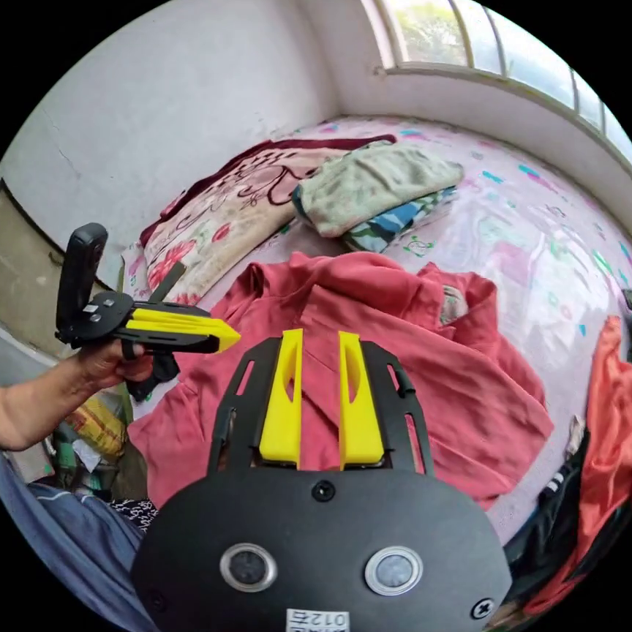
> How far from the camera would you say the point at (276, 420) is?
A) 7 cm
B) 3 cm
A)
> Given 60 cm, is the point at (468, 413) nearer the camera than that?
A) No
B) Yes
B)
> What's the spatial distance between the point at (468, 413) and the point at (276, 420)?
A) 35 cm
B) 10 cm
C) 18 cm
D) 66 cm
A)
> Which is nearer in depth, the point at (188, 467) or the point at (465, 196)?
A) the point at (465, 196)
B) the point at (188, 467)
B)
> Distance of the point at (439, 265) from the lens?
A) 195 cm
B) 96 cm
C) 47 cm
D) 23 cm
C)
